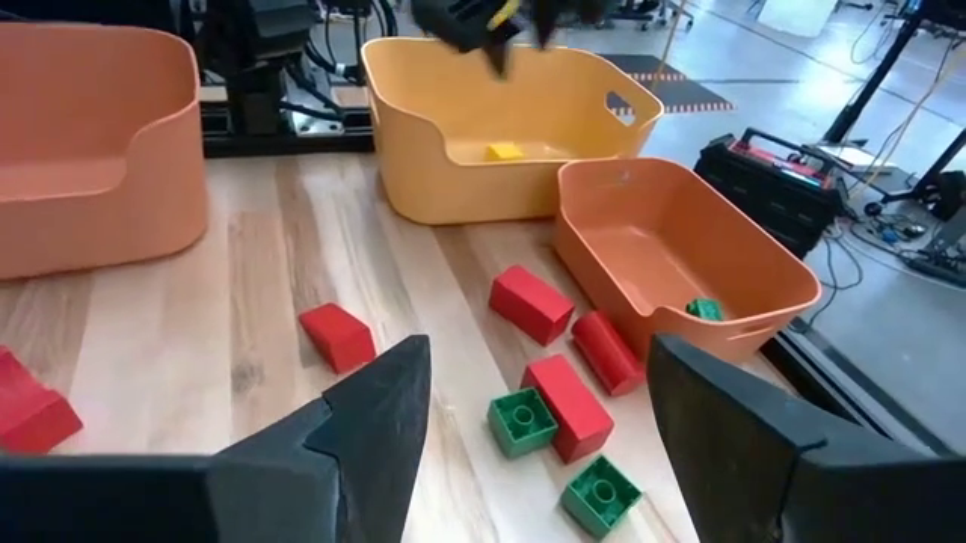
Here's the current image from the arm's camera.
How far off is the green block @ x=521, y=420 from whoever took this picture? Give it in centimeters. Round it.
~31 centimeters.
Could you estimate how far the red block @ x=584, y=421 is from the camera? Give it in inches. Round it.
~12 inches.
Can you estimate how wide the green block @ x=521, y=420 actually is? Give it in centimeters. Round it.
~4 centimeters.
